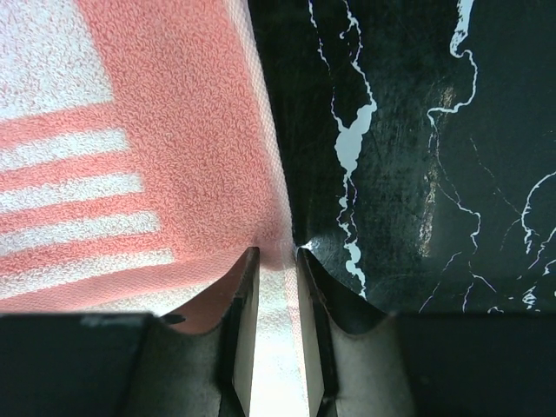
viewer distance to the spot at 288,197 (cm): 14.8
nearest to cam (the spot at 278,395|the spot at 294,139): spot at 294,139
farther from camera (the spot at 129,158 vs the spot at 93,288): spot at 93,288
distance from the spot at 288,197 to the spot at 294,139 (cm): 2.6
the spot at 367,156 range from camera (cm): 13.9
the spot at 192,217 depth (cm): 14.5
